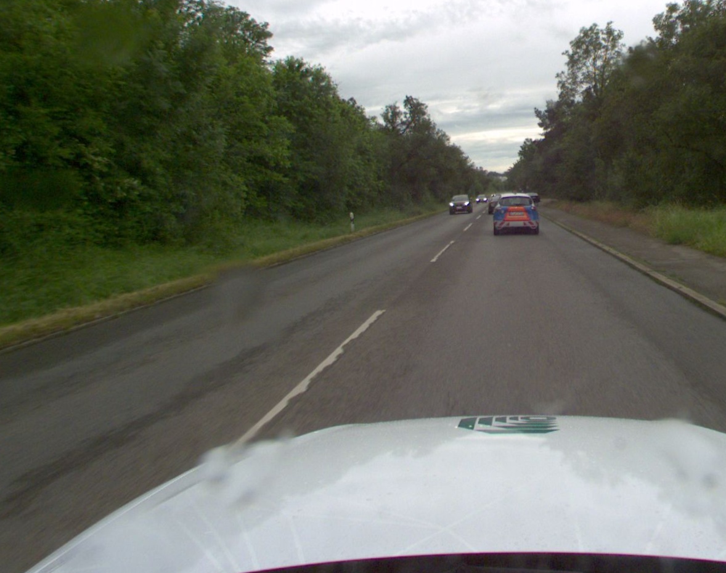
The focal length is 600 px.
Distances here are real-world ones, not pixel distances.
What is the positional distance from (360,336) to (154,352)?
2.30 metres

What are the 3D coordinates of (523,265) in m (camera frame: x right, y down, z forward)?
(3.33, -0.39, 12.06)

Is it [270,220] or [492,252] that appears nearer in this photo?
[492,252]

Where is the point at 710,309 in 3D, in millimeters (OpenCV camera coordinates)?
(4293, 346, 6820)

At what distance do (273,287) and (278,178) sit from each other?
16.1m

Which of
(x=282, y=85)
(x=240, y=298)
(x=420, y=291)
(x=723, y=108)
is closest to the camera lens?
(x=420, y=291)

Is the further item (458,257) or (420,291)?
(458,257)

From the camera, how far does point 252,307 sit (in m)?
10.0

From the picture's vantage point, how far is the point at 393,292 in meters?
9.67

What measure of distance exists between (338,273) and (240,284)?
75.7 inches

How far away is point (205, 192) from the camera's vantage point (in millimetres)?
19393

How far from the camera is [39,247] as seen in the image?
46.7ft

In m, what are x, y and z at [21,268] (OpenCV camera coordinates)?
(-6.26, -0.47, 13.27)

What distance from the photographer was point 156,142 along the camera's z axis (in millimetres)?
18316

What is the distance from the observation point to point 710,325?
6.15 metres

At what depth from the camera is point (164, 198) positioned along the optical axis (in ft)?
63.8

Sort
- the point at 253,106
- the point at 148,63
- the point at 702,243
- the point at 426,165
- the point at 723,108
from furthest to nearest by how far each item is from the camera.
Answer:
the point at 426,165, the point at 253,106, the point at 723,108, the point at 148,63, the point at 702,243

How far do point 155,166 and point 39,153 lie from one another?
3.05 meters

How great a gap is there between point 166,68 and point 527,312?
1438 centimetres

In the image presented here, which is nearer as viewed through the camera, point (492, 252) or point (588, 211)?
point (492, 252)

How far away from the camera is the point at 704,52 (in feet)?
62.5

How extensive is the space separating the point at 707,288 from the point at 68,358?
8017mm

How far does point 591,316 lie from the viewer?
708cm
